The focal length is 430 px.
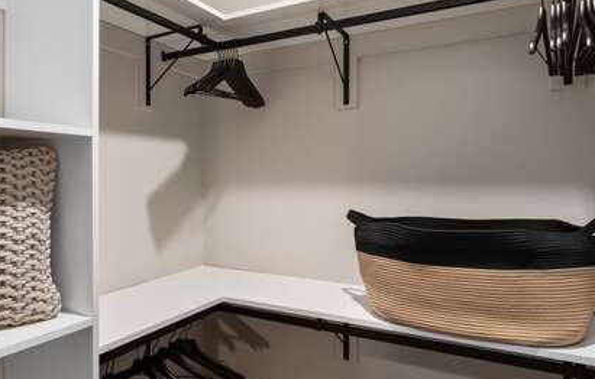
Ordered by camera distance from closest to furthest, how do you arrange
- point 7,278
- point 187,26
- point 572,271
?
1. point 7,278
2. point 572,271
3. point 187,26

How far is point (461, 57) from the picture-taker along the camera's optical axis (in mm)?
1497

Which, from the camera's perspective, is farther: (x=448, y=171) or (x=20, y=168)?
(x=448, y=171)

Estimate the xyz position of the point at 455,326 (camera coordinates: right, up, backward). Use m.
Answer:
(0.39, -0.35, -1.13)

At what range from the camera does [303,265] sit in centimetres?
174

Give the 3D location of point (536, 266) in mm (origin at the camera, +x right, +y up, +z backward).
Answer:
(534, -176, -1035)

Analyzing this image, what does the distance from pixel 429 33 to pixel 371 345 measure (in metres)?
1.13

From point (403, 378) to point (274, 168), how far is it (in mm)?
922

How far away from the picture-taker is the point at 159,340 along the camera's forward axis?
1.66 meters

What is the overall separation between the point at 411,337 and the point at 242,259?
84cm

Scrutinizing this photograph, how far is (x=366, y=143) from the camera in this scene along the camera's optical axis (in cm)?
163

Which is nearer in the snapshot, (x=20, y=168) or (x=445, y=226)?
(x=20, y=168)

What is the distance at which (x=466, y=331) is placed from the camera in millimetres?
1123

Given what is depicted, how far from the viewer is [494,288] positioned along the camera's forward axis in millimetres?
1071

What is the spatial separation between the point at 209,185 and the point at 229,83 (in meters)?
0.55

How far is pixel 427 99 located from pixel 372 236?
2.00 ft

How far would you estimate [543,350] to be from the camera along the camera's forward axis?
42.4 inches

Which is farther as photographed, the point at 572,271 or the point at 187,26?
the point at 187,26

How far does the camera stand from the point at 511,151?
56.9 inches

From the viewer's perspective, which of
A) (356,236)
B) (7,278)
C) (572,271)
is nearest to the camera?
(7,278)

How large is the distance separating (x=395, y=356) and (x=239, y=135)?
3.48 ft

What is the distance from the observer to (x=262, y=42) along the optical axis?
1485 mm

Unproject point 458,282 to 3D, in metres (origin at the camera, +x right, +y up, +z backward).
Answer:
(0.39, -0.23, -1.10)
